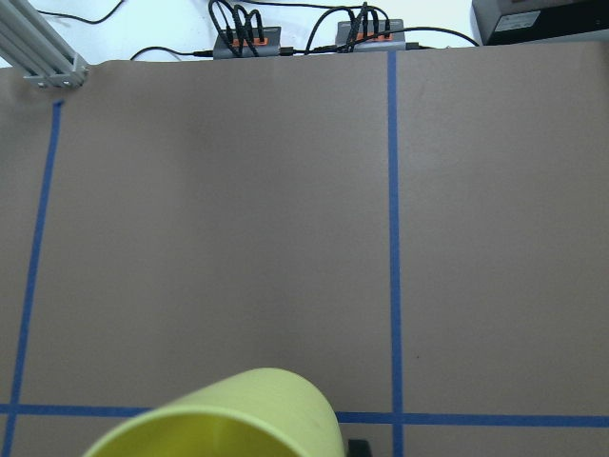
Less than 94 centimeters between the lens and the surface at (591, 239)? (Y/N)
Y.
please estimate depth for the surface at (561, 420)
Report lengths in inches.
16.4 inches.
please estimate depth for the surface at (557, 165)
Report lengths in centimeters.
47.8 centimeters.
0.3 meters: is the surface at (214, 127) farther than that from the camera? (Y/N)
Y.
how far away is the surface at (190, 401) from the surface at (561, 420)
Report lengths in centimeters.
40.0 centimeters.
